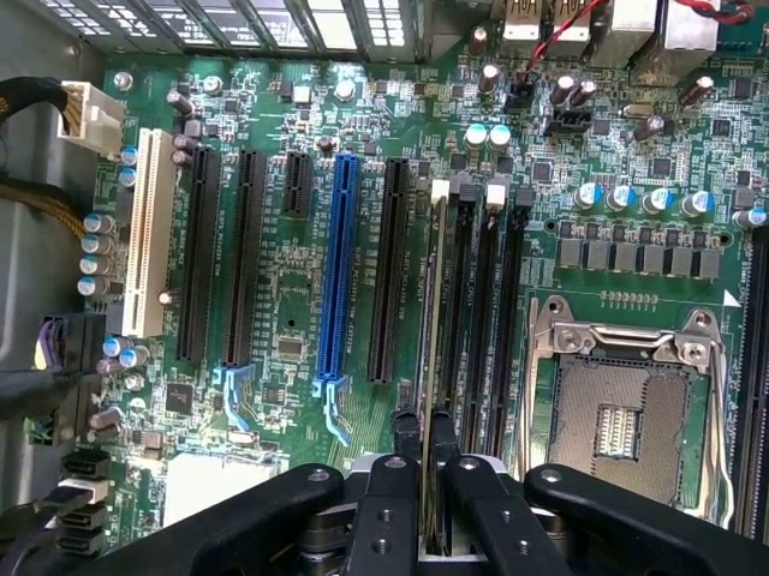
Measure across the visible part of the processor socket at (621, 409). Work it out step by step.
Physical size ≈ 7.6 cm
Edges: (520, 402), (725, 417)
Size in the image = √((725 − 520)² + (417 − 402)²) = 206 px
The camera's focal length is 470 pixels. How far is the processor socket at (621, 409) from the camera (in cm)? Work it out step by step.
Depth = focal length × physical size / size in the image = 470 × 7.6 / 206 = 17.3 cm
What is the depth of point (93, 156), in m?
0.21
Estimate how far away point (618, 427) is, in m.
0.18
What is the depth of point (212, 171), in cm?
19.8
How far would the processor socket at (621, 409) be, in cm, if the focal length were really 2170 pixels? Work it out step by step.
Depth = focal length × physical size / size in the image = 2170 × 7.6 / 206 = 80.1 cm
